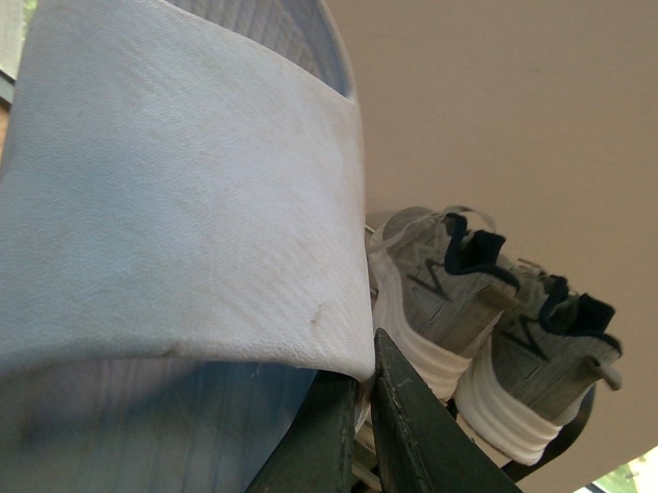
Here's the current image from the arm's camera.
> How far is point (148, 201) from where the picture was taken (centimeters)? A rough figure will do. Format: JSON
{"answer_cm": 6}
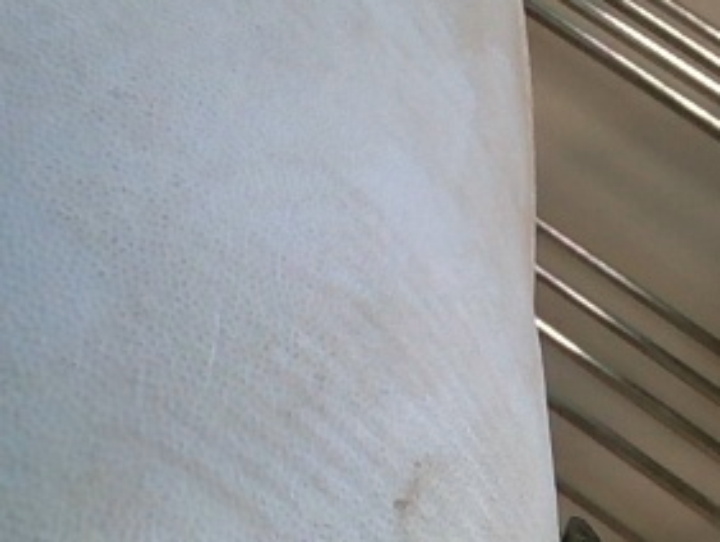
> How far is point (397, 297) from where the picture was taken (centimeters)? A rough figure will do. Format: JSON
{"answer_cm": 8}
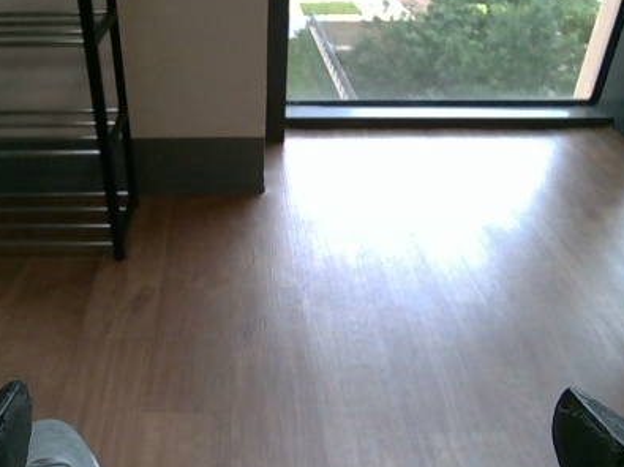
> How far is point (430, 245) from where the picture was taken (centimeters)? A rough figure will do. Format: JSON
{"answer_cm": 113}
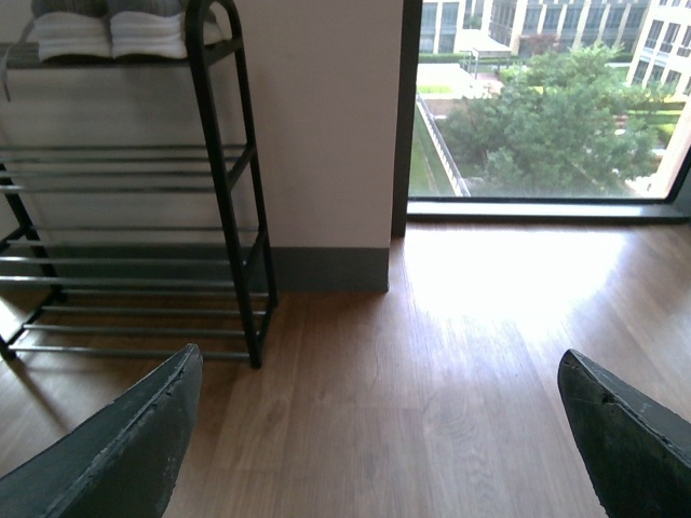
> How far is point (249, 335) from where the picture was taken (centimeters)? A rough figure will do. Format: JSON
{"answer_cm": 72}
